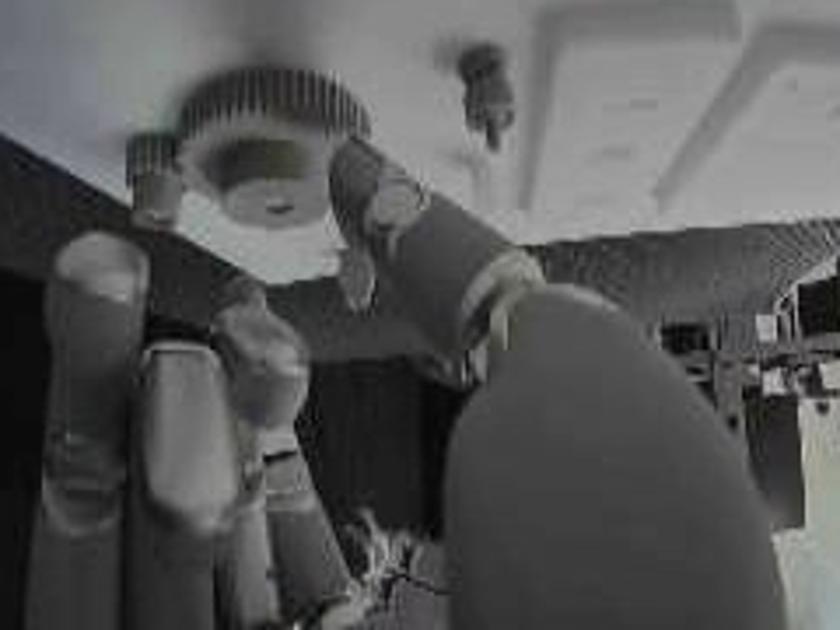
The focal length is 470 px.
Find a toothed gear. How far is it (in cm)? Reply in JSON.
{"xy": [257, 141], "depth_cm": 12.6}
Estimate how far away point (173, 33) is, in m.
0.100
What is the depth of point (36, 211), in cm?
18.4
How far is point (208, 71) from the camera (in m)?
0.115
